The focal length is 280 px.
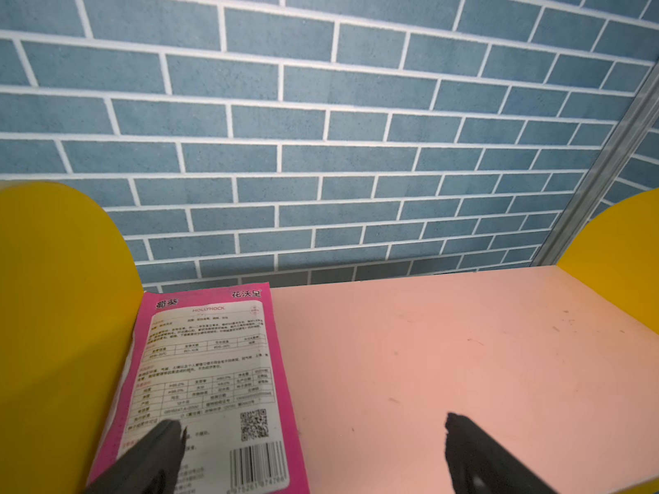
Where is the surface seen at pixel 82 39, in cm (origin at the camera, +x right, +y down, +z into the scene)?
(-22.5, -17.7, 25.0)

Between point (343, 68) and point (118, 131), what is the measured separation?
0.260 meters

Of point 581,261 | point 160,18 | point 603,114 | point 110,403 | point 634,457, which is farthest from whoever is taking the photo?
point 603,114

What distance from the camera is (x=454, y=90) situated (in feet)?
1.365

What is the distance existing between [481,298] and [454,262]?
1.085 ft

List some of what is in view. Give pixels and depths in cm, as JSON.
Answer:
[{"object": "shelf", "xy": [439, 363], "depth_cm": 22.9}, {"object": "hollyhock seed bag", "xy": [204, 376], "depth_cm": 18.3}]

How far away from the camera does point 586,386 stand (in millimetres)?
235

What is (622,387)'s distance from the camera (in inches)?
9.43

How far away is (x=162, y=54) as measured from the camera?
0.908 feet

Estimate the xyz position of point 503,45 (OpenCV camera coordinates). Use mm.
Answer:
(233, -254, 407)

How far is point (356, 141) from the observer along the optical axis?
40.3 centimetres

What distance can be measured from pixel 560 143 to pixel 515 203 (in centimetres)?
11.2

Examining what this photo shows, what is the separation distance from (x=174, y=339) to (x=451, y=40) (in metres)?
0.450

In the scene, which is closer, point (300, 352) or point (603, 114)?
point (300, 352)

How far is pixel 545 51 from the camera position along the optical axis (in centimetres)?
43.4

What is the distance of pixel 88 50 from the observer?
0.255 m

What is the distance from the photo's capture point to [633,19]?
45.5cm

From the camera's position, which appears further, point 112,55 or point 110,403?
point 112,55
